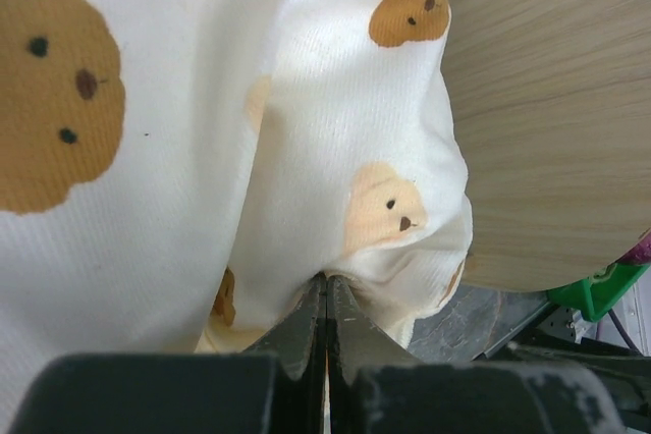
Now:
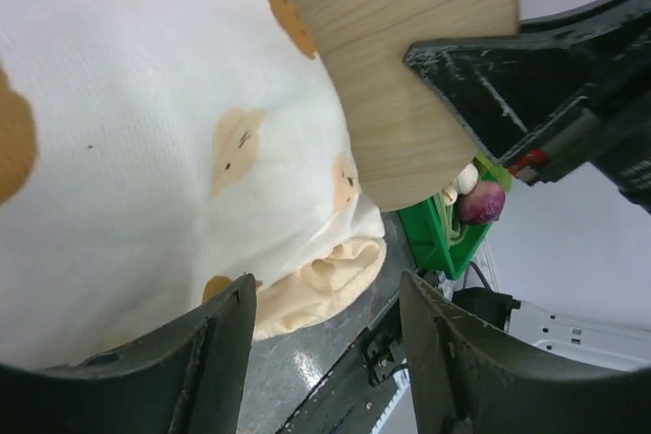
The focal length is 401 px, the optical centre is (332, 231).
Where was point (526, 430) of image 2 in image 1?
on the gripper
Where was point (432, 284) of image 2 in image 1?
[560, 323]
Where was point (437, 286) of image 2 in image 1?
[568, 325]
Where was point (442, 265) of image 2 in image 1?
[579, 303]
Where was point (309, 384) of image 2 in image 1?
hidden
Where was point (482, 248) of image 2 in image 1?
[631, 291]
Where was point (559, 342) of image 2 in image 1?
out of view
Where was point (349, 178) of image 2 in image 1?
moved
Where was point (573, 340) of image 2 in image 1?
out of view
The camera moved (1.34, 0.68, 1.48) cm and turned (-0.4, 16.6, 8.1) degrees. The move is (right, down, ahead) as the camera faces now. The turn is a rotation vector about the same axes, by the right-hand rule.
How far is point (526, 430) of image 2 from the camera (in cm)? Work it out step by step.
In image 1: it moves with the camera, so can't triangulate
Estimated depth ≈ 5.7 cm
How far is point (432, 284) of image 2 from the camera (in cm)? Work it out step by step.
In image 1: (560, 323)
Lens distortion: small
Without the rotation = (560, 323) rotated by (0.4, -16.6, -8.1) degrees = (434, 288)
Parallax in y = 288 − 284 = 4 px, too small to triangulate
Estimated depth ≈ 61.3 cm
